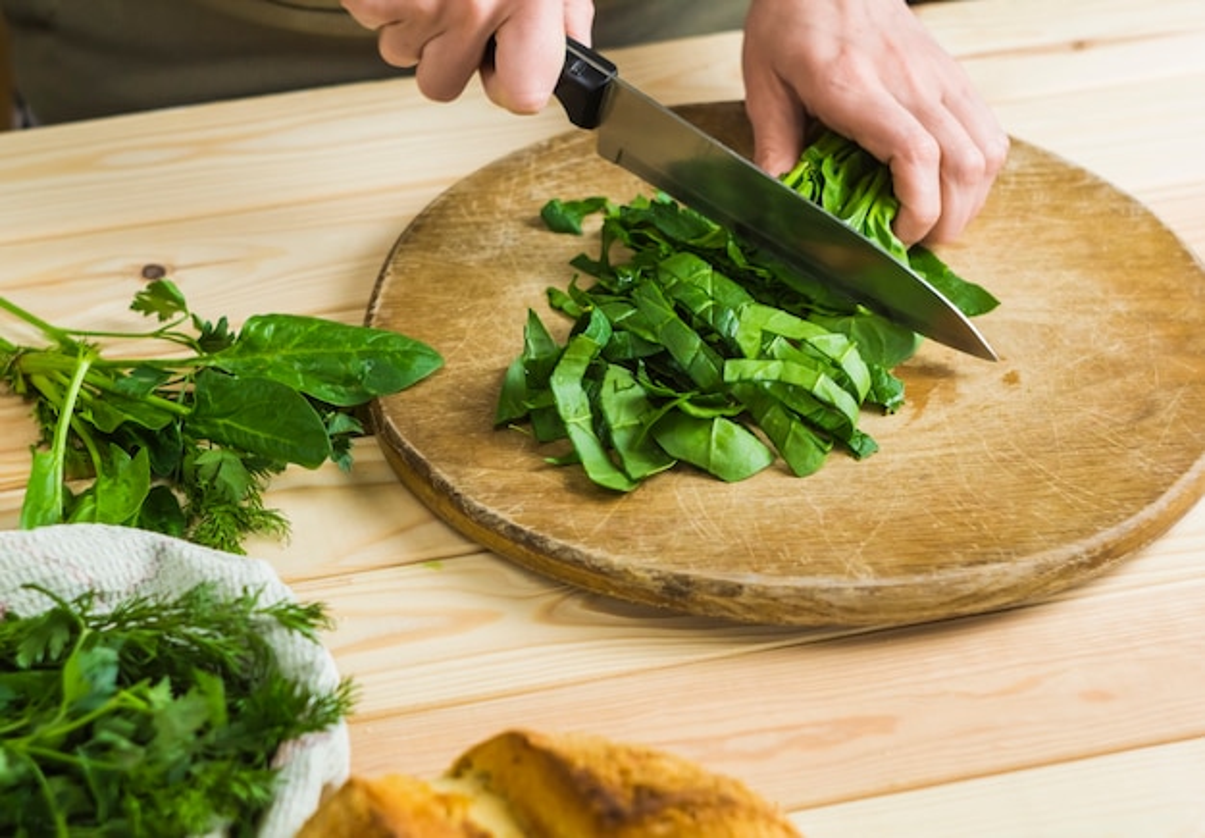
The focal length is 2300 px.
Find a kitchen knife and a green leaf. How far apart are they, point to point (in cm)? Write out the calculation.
Kitchen knife: pixel (751, 201), depth ≈ 92.9 cm
Green leaf: pixel (328, 357), depth ≈ 86.8 cm
Difference across the image ≈ 17.6 cm
Depth difference = 92.9 - 86.8 = 6.1 cm
Total distance = sqrt(difference across the image^2 + depth difference^2) = sqrt(17.6^2 + 6.1^2) = 18.6 cm
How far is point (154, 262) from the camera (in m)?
0.989
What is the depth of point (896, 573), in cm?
81.3
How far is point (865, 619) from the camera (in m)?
0.811
